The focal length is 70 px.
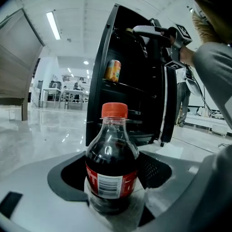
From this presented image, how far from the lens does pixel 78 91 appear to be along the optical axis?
93.96 inches

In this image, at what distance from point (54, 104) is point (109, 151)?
11.336ft

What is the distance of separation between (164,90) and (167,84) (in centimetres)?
3.4

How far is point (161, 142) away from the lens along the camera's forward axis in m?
0.297

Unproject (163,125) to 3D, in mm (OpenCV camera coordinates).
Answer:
(232, 46, 304)

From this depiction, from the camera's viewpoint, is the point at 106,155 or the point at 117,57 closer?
the point at 106,155

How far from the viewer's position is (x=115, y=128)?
93 millimetres

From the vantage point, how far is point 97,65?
18.2cm

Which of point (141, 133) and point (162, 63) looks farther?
point (141, 133)

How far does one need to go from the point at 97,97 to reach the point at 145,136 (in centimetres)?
25.9

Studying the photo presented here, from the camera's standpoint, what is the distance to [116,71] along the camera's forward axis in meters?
0.255

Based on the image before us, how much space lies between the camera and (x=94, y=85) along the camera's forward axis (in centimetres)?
18.8

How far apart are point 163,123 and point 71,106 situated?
312.4cm

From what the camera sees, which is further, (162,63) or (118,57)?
(118,57)

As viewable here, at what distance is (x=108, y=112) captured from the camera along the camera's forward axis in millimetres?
92

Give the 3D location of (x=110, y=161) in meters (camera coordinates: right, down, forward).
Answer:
(-0.006, 0.056, 0.075)

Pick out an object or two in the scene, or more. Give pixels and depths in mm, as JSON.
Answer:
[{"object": "red cap", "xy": [114, 110], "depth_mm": 91}]

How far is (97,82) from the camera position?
0.621 ft
